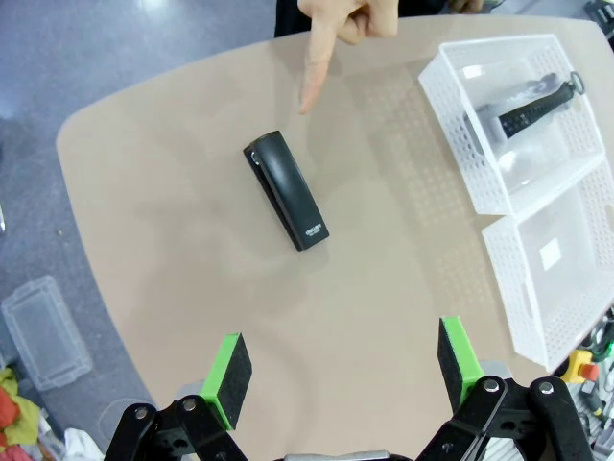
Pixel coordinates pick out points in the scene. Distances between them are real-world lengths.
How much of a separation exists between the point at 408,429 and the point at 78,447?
134.6cm

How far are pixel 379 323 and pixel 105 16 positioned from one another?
164.8 centimetres

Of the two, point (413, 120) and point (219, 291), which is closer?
point (219, 291)

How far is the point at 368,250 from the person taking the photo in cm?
37.8

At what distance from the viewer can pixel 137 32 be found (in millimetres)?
1178

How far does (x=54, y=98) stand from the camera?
1.09m

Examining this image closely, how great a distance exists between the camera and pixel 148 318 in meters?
0.32

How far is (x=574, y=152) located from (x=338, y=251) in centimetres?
45.8

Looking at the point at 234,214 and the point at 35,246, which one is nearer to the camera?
the point at 234,214

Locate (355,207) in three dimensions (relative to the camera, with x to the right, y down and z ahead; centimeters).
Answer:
(5.1, -3.1, 37.5)

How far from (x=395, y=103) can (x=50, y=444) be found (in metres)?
1.55

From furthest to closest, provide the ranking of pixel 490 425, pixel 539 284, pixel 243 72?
pixel 539 284 → pixel 243 72 → pixel 490 425

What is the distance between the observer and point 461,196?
410mm

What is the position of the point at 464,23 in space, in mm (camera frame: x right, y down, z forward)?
(242, -329, 430)

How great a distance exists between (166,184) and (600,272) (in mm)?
697

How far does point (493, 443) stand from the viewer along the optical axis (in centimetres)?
58.1

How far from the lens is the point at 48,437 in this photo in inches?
35.43

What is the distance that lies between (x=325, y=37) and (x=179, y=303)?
0.28 meters

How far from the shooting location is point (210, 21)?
4.113 feet

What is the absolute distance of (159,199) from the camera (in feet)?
1.07

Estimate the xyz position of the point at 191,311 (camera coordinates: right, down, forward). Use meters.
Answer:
(-0.118, 0.076, 0.331)

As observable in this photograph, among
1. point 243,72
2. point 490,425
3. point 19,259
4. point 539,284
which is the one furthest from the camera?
point 19,259
